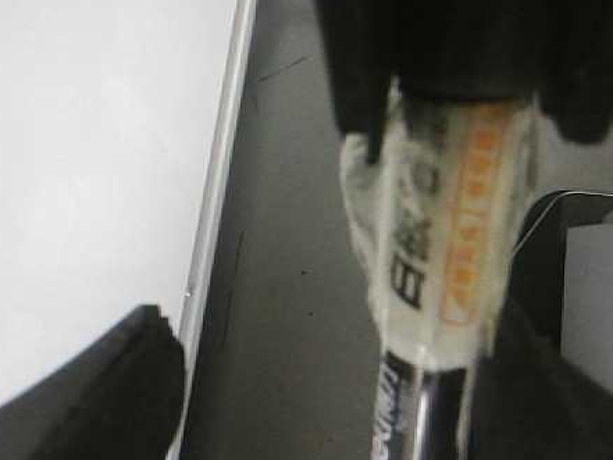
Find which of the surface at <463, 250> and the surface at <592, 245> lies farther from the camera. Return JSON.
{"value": "surface at <592, 245>"}
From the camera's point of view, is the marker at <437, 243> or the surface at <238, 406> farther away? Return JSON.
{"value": "surface at <238, 406>"}
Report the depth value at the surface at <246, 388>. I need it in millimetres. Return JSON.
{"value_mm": 1078}
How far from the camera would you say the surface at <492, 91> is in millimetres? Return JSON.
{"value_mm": 70}
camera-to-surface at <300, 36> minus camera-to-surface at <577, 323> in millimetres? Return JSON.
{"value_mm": 379}
